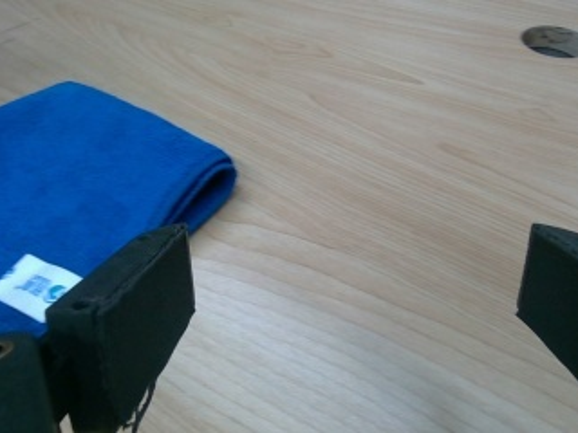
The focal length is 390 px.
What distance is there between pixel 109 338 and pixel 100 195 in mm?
145

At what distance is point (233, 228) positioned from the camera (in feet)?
0.636

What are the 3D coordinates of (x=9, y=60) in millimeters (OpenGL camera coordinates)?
(-217, 123, -325)

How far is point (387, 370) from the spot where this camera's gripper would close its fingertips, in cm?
6.3

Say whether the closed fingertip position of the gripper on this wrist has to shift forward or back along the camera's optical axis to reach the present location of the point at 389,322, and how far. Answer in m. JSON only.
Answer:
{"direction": "forward", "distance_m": 0.043}

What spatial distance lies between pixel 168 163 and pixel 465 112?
17.4 cm

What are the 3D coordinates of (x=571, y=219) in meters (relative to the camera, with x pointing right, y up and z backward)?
(0.135, -0.001, -0.176)

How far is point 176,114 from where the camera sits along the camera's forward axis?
259 mm

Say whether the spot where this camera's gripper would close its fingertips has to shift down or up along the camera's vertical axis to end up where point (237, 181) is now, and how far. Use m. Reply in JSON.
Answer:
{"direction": "up", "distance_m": 0.025}

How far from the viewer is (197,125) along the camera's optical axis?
9.81 inches

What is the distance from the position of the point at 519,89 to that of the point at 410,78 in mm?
70

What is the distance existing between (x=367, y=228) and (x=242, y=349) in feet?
0.257

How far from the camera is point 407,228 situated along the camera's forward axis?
0.183 meters

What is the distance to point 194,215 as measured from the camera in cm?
19.2

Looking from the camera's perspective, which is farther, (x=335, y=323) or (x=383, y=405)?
(x=335, y=323)

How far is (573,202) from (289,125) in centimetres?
15.9

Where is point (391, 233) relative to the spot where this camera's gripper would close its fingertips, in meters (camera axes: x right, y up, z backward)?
(0.030, -0.002, -0.071)

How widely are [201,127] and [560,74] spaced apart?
24.1 cm

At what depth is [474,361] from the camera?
14.1 cm

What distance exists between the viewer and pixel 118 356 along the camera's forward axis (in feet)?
0.222

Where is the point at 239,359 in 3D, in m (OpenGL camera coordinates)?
(-0.019, -0.055, -0.152)

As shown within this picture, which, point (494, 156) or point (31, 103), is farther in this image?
point (31, 103)

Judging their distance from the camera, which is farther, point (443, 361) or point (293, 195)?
point (293, 195)

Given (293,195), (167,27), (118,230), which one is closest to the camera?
(118,230)

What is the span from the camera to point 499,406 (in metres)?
0.130

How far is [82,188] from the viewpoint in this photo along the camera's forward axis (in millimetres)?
199

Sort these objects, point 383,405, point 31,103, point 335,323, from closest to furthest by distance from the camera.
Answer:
point 383,405 → point 335,323 → point 31,103
